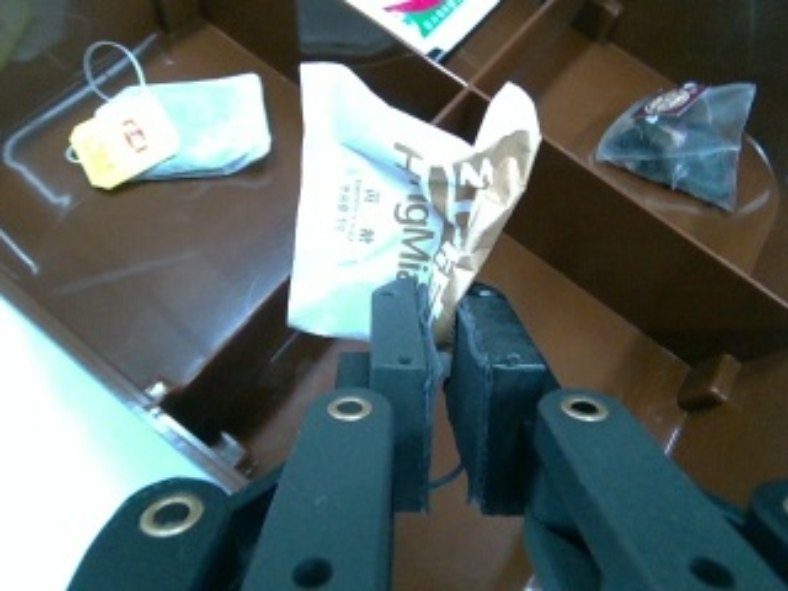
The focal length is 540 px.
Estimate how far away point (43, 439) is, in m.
0.154
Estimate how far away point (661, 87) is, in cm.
24.2
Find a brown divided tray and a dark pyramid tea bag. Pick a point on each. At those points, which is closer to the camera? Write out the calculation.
Brown divided tray: pixel (653, 264), depth ≈ 16.9 cm
Dark pyramid tea bag: pixel (683, 129), depth ≈ 20.3 cm
Depths: 16.9 < 20.3
Answer: brown divided tray
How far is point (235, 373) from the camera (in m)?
0.145
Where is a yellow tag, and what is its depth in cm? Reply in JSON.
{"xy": [112, 151], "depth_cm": 18.0}
